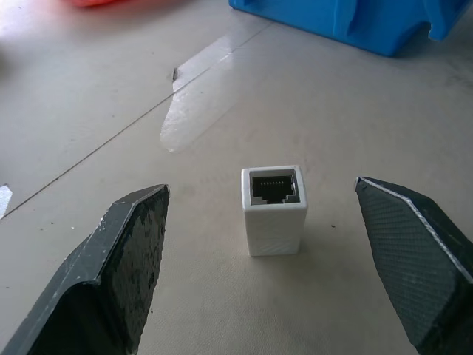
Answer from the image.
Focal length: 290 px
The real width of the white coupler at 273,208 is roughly 20 mm.
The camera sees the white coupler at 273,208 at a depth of 97 mm.
